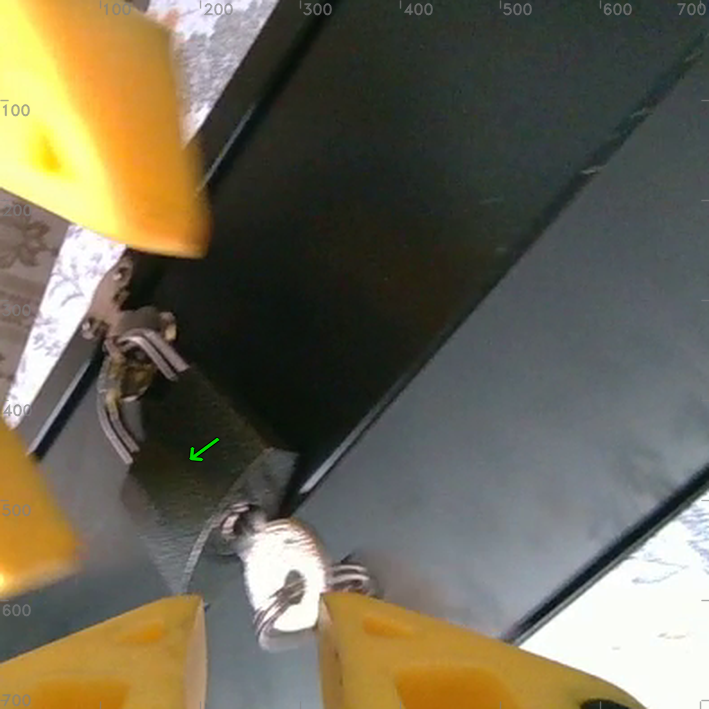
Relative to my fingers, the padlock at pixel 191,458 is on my left.
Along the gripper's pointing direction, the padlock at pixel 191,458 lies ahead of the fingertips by 40 millimeters.
